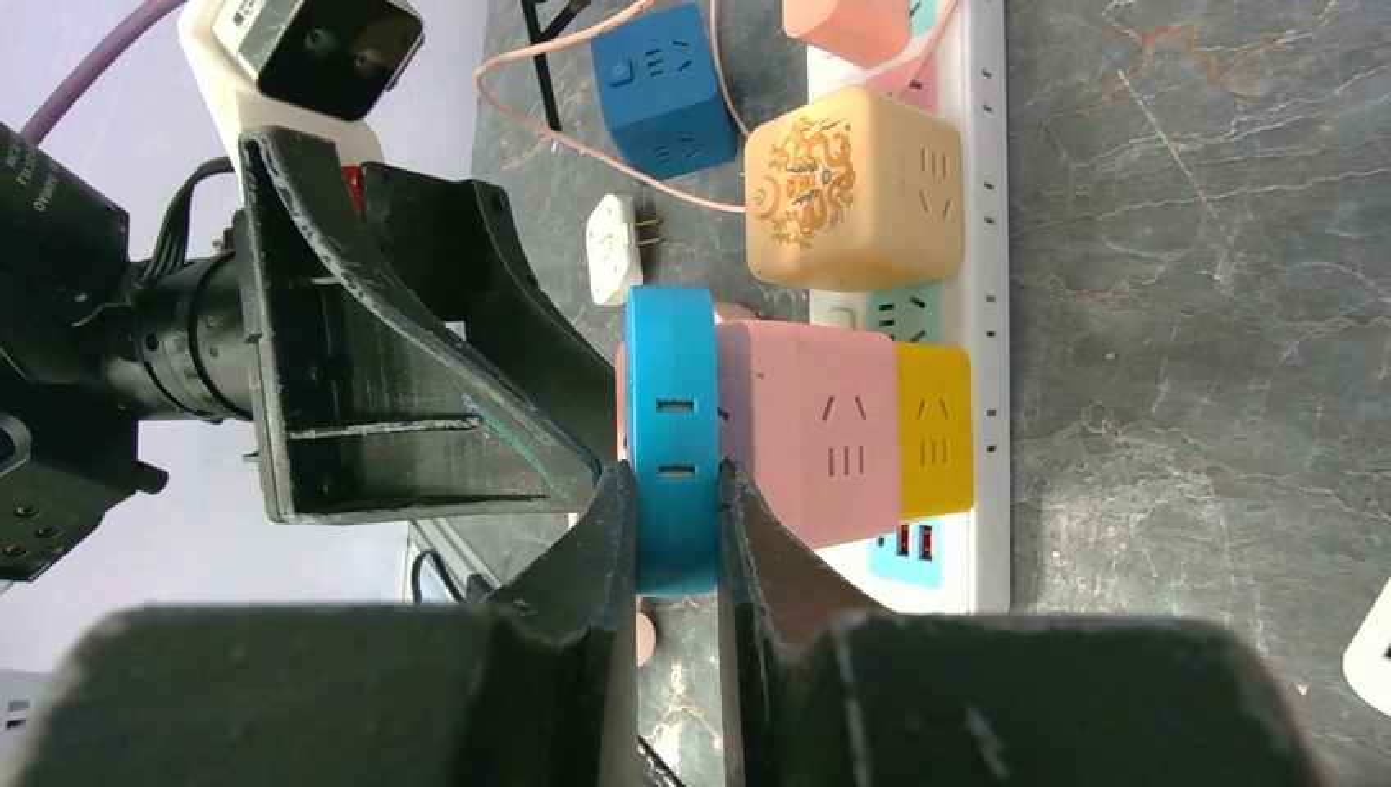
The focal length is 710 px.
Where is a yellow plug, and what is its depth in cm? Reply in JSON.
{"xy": [934, 368], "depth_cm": 23.8}
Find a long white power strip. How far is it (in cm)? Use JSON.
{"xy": [963, 586], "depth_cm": 25.5}
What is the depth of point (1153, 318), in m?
0.23
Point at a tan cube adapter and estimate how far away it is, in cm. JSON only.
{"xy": [852, 163], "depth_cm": 22.0}
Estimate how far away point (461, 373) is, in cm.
17.6
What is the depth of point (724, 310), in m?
0.39
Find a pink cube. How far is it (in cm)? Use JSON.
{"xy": [809, 376], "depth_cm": 18.8}
